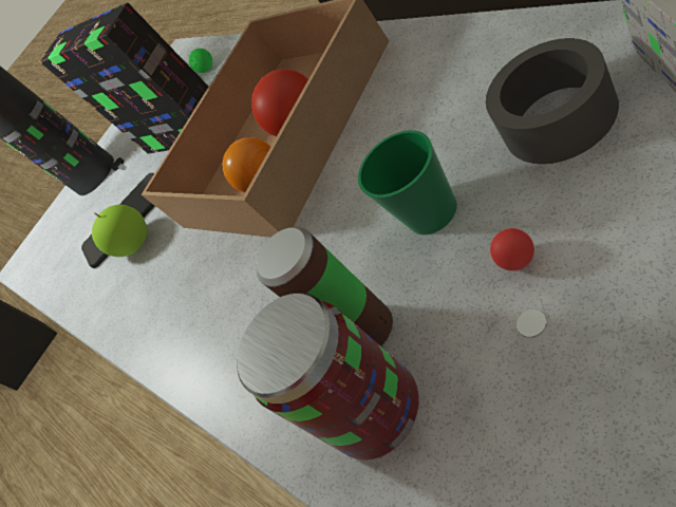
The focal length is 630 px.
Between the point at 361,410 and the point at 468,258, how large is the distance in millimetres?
180

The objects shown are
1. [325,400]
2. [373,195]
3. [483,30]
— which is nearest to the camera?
[325,400]

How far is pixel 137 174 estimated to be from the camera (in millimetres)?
994

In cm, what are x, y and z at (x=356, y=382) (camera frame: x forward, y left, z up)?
(42.8, -1.3, -8.8)

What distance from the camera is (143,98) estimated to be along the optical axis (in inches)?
34.25

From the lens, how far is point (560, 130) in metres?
0.520

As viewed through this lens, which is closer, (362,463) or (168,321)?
(362,463)

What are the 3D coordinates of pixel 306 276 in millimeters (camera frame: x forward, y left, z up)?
(465, 23, -17)

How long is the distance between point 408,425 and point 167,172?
0.482 meters

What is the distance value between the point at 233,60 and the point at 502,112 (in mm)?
447

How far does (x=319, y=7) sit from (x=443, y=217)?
0.375m

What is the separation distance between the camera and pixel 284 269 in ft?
1.520

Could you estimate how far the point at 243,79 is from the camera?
34.60 inches

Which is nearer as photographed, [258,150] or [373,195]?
[373,195]

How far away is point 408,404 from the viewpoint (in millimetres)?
478

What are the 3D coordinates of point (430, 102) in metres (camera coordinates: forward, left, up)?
(0.690, -0.101, 0.165)

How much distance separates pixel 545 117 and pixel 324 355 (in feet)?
0.910

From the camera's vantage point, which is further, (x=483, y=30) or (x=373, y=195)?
(x=483, y=30)

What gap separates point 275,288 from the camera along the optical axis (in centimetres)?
47.1

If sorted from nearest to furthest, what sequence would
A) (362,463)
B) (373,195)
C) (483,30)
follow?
1. (362,463)
2. (373,195)
3. (483,30)

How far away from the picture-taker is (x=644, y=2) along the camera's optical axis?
474 mm

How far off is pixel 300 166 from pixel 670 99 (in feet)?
1.207

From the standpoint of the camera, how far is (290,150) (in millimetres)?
693
